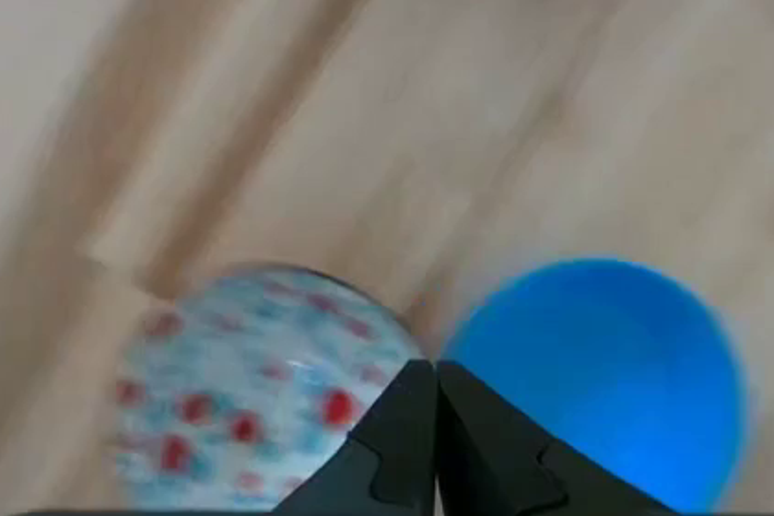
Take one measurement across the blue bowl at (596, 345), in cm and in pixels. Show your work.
True span ≈ 12.0 cm
Edge pixels: (506, 287), (741, 441)
Span in the image = √((741 - 506)² + (441 - 287)²) = 281 px
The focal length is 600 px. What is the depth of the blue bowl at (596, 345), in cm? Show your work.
Depth = focal length · true span / span in the image = 600 · 12.0 / 281 = 25.6 cm
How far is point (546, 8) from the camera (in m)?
0.28
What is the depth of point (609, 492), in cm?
6.2
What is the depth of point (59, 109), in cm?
26.7
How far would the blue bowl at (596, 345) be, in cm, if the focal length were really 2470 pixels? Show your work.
Depth = focal length · true span / span in the image = 2470 · 12.0 / 281 = 105.5 cm
